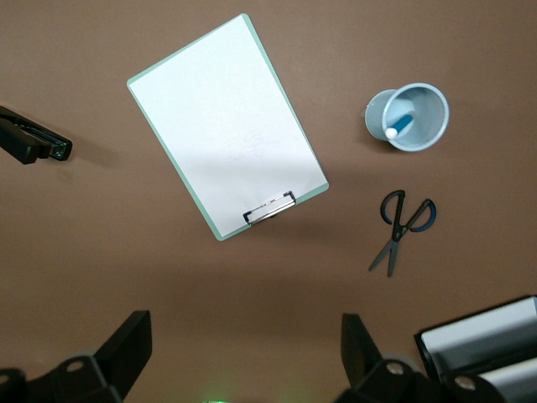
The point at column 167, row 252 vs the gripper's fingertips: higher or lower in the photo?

higher

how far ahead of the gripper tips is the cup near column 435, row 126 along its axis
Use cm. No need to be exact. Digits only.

31

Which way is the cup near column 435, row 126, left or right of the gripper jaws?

right

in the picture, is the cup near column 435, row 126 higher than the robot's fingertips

yes

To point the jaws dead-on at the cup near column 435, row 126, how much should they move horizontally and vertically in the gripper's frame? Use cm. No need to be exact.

right: 25 / up: 13

